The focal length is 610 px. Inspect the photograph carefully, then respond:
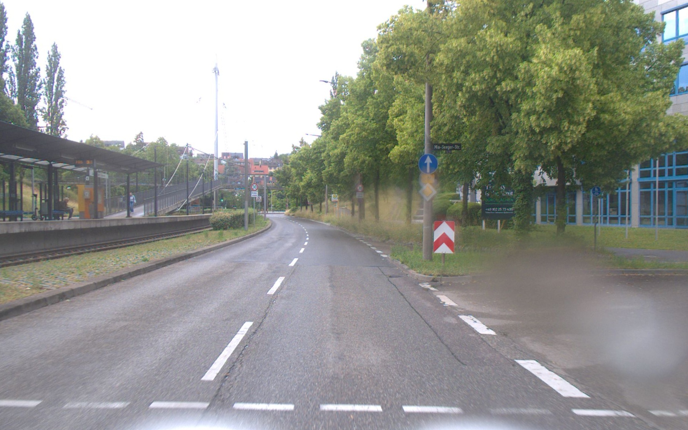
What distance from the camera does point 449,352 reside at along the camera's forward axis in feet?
23.5

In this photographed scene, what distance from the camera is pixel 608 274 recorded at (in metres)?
16.4

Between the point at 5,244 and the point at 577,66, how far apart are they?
62.6ft

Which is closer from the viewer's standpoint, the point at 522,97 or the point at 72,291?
the point at 72,291

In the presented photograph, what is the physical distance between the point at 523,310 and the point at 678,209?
35913 millimetres

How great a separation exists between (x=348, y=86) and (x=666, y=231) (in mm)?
22723

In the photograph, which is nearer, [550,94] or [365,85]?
[550,94]

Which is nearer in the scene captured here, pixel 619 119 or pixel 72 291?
pixel 72 291

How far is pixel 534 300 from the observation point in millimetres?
11661

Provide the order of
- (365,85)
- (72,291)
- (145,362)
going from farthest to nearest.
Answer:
(365,85) → (72,291) → (145,362)

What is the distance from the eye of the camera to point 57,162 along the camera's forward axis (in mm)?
28987

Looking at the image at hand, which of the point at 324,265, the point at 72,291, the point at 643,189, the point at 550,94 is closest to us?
the point at 72,291

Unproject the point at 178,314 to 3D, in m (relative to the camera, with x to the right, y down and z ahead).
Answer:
(-2.53, 1.45, 9.29)

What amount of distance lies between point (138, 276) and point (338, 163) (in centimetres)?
3091

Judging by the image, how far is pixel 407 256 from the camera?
20.3 meters

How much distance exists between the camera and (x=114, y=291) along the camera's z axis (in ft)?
38.2

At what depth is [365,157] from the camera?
121ft

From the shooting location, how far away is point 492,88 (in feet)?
49.7

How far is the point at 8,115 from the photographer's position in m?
71.4

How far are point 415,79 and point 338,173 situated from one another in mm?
28462

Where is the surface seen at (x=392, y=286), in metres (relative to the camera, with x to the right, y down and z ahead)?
(1.11, 1.57, 13.84)

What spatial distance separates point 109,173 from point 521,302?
31.4m

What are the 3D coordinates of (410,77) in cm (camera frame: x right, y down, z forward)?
(189, -371, 1715)
